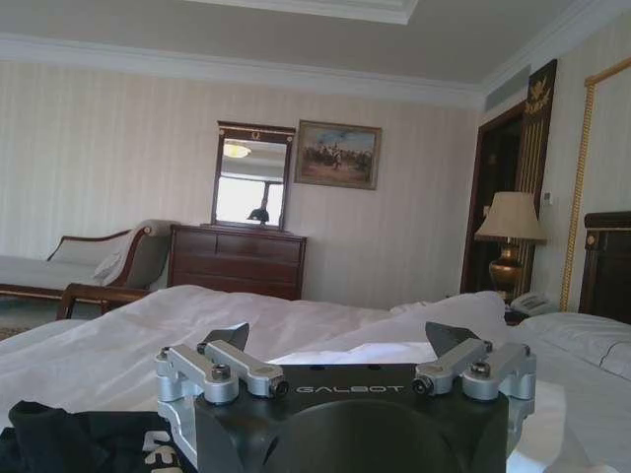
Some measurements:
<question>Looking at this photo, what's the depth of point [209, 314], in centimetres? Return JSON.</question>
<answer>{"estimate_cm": 136.5}</answer>
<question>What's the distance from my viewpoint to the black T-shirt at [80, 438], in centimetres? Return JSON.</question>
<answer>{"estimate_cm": 47.5}</answer>
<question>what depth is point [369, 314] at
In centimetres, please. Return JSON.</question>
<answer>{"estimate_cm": 165.8}</answer>
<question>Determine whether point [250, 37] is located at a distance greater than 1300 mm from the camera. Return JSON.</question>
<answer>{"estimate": true}</answer>
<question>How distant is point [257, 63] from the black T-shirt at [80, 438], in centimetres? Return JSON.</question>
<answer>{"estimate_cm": 362.9}</answer>
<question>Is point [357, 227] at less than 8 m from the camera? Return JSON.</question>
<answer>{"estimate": true}</answer>
